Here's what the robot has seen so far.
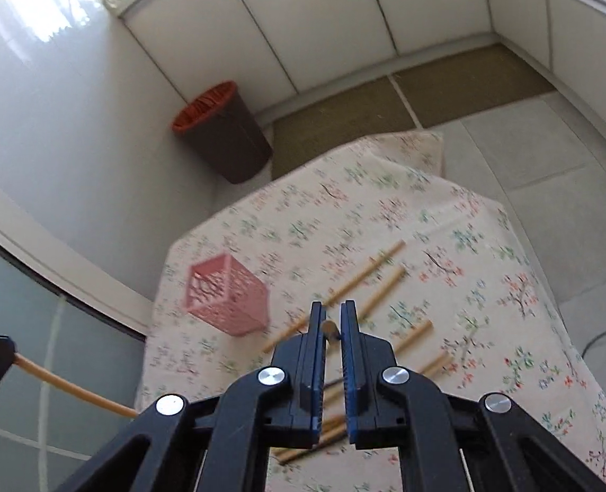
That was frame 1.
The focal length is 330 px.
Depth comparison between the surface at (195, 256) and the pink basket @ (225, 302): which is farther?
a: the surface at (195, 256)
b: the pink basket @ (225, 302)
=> a
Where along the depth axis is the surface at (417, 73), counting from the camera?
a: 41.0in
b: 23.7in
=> a
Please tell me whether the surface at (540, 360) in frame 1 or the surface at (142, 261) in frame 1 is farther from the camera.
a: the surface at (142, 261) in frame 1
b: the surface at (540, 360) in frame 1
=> a
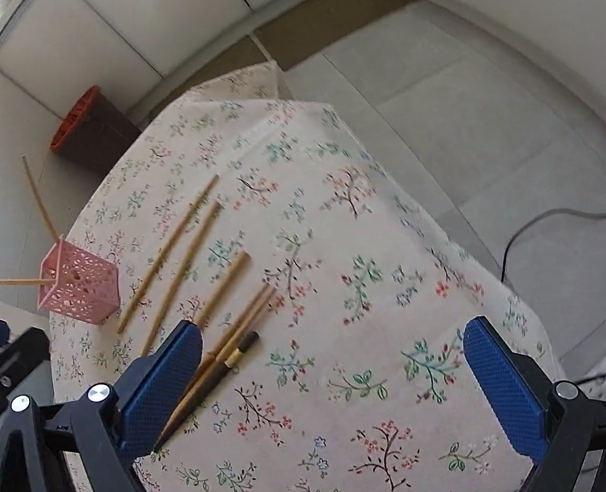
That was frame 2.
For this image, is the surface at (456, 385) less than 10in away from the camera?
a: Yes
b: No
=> a
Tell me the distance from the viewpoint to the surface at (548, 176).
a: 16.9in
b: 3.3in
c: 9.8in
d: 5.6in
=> a
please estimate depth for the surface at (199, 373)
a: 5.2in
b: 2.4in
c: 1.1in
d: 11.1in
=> d
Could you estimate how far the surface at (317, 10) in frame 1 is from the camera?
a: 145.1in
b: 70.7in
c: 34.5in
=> c
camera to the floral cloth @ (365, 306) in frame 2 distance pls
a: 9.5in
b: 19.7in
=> a
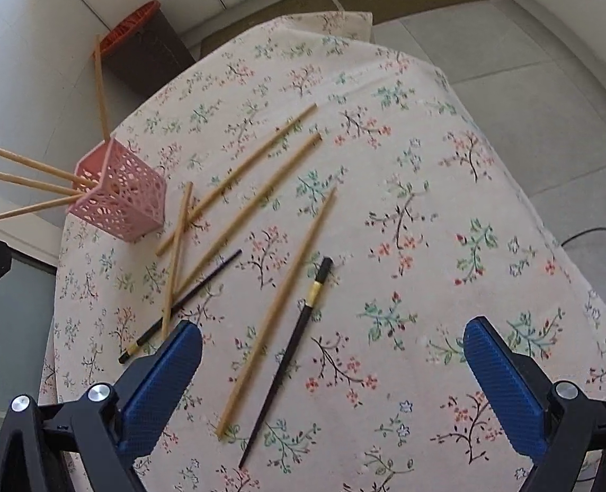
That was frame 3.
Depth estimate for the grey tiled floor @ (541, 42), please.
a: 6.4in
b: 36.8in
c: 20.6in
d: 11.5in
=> c
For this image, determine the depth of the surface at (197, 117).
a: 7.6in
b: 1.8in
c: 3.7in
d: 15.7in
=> d
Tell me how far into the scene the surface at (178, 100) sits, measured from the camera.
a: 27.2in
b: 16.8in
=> b
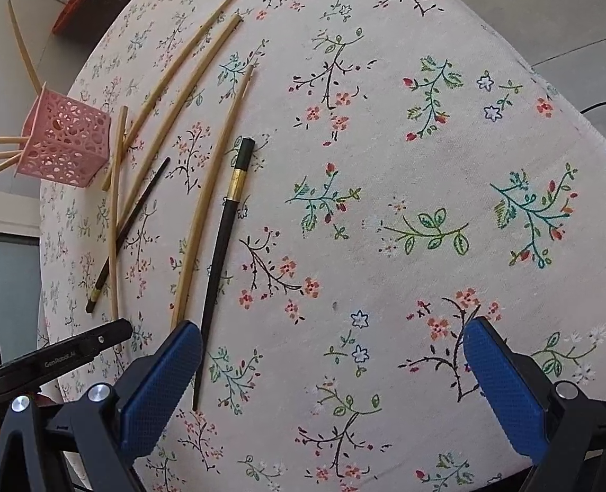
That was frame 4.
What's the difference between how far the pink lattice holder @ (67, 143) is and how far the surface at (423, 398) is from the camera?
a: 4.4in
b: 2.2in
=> a
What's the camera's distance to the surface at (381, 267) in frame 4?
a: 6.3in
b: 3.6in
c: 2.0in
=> a
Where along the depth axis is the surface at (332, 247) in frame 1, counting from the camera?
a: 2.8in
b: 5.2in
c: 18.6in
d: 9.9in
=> c
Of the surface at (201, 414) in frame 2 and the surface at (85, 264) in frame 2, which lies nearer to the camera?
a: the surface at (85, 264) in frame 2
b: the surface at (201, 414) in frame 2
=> b
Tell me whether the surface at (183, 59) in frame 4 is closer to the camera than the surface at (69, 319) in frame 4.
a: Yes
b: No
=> a
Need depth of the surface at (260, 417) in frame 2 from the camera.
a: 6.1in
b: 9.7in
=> b
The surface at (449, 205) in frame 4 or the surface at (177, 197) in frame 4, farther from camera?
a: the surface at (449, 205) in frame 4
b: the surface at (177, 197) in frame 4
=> b
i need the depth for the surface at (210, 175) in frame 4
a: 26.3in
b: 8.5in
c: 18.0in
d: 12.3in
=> b
